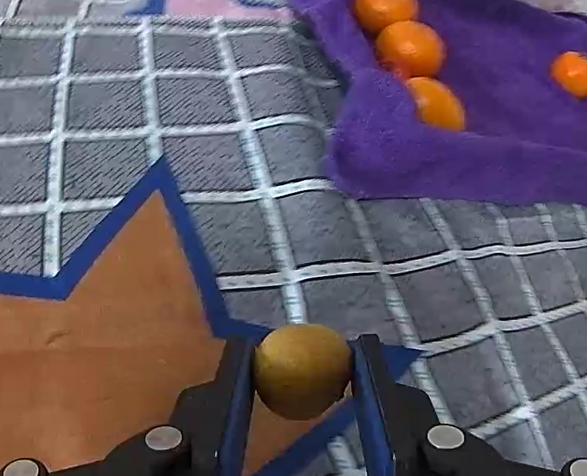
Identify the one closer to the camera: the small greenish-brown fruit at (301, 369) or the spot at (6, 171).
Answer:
The small greenish-brown fruit at (301, 369).
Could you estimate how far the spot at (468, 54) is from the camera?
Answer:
33.6 centimeters, roughly.
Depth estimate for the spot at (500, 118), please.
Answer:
About 29.5 centimeters.
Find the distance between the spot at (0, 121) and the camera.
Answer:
Close to 17.5 centimeters.
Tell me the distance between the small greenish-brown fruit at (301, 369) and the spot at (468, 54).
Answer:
I get 31.9 centimeters.
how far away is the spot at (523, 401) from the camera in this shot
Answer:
The depth is 17.4 centimeters.
